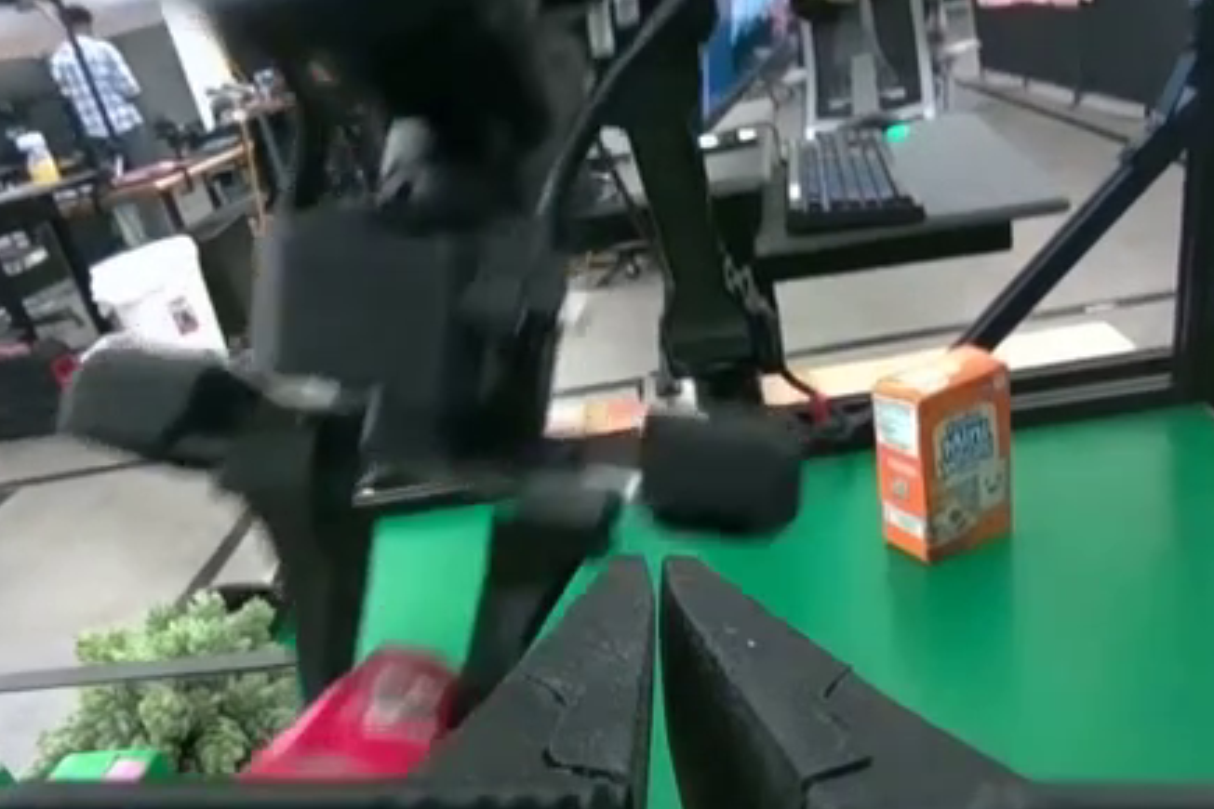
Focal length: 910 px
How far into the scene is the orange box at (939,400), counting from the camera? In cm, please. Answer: The camera is 55 cm from the orange box at (939,400).
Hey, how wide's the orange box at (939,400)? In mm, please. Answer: Looks like 84 mm.
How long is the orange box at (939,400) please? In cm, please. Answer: About 13 cm, I think.
